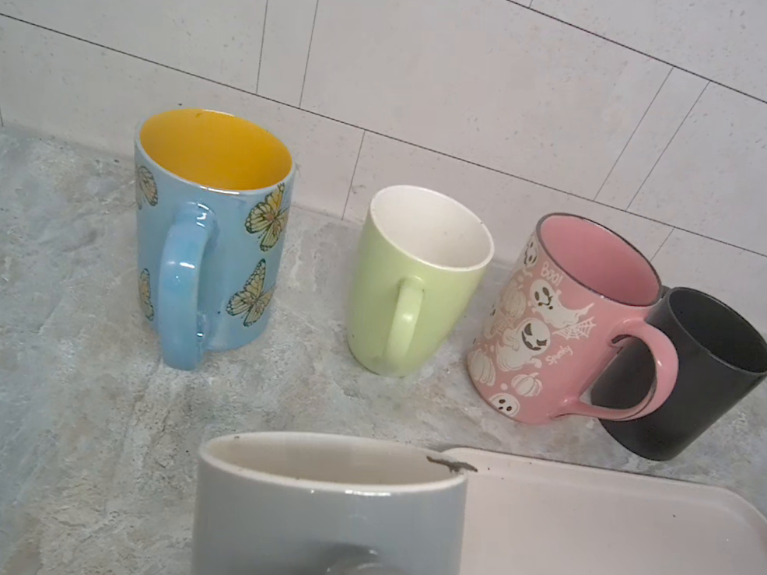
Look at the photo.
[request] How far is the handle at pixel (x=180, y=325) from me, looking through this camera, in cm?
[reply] I'd say 25.9cm.
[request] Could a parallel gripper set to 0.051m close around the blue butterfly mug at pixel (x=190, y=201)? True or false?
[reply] False
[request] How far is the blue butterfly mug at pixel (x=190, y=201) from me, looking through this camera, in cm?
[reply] About 26.0cm.
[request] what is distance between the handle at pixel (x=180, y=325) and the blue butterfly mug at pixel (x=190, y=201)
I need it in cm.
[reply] Straight line: 5.8cm.
